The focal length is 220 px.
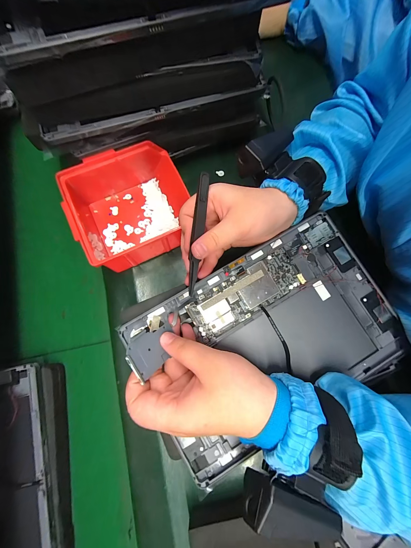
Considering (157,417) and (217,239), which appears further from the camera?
(217,239)

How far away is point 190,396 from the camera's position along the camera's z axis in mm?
154

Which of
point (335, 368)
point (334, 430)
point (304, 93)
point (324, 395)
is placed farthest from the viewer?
point (304, 93)

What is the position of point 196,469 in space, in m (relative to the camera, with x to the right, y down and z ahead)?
(-0.008, 0.185, 0.206)

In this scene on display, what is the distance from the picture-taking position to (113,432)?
28.2 cm

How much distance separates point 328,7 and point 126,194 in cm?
37.1

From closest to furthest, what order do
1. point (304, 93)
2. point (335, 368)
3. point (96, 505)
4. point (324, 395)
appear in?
point (324, 395)
point (335, 368)
point (96, 505)
point (304, 93)

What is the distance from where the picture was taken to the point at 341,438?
0.149 m

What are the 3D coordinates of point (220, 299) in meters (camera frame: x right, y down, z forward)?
(0.016, 0.026, 0.230)

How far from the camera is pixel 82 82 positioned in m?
0.201

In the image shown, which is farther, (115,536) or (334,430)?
(115,536)

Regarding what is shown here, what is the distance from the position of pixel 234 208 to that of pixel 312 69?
0.362 m

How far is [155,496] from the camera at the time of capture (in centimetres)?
24.3

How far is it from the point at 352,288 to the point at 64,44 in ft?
1.105

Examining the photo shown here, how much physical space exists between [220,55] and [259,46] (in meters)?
0.041

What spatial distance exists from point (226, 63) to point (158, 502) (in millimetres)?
475

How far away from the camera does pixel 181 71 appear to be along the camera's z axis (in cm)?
22.2

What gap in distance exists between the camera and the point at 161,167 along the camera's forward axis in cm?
29.1

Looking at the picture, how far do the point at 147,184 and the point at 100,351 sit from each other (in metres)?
0.239

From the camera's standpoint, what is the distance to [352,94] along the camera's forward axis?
245 mm

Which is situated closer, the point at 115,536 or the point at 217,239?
the point at 217,239

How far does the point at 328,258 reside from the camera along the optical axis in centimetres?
24.0

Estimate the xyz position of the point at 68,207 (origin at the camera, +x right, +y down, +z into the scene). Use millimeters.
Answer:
(-150, -73, 239)
